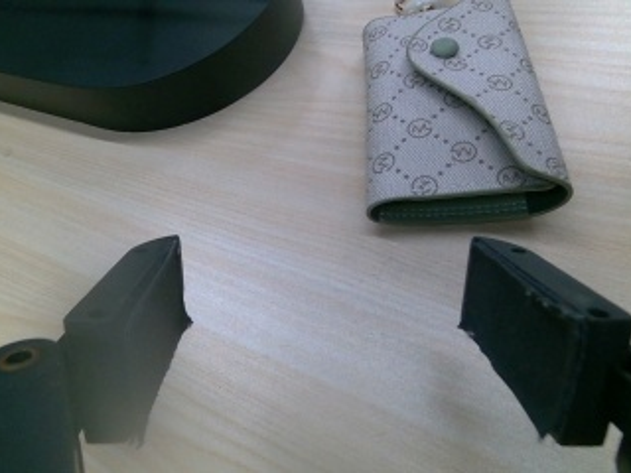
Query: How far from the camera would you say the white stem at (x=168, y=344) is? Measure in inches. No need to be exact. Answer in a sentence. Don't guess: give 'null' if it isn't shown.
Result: null
Query: Please tell me the depth of the grey patterned key pouch at (x=458, y=109) as seen from the camera. Measure in inches. No need to be exact. Answer in a sentence. Don't guess: give 'null' if it isn't shown.
Result: In camera coordinates, the grey patterned key pouch at (x=458, y=109) has a depth of 6 inches.
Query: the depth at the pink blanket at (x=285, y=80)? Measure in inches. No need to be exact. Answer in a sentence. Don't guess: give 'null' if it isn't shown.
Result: null
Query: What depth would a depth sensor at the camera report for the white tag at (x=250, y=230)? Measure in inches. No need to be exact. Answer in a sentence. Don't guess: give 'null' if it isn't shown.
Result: null
